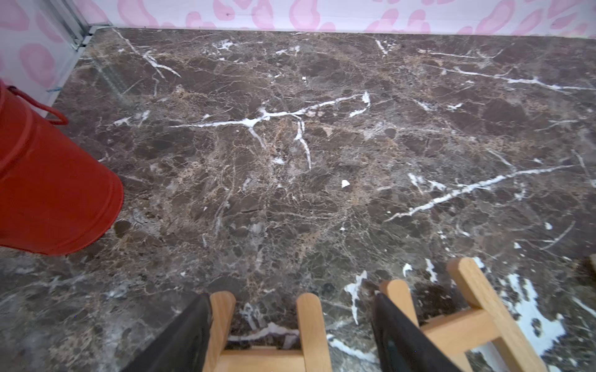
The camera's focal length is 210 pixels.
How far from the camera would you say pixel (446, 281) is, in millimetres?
204 mm
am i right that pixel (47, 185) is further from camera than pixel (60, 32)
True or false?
false
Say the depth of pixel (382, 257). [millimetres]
210 mm
